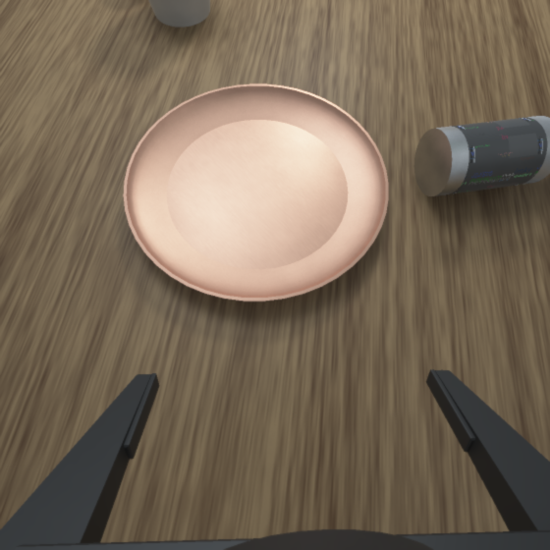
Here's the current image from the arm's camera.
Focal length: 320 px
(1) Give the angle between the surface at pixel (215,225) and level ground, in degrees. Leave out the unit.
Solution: 0
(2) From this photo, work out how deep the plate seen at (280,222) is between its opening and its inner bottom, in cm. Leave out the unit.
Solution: 1.6
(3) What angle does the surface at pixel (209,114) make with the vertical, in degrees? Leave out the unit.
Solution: 68
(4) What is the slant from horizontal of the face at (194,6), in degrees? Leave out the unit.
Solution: 82
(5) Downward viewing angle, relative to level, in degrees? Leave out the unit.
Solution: 68
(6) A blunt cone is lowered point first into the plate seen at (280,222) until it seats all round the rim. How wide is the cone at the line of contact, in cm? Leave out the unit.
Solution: 23.9
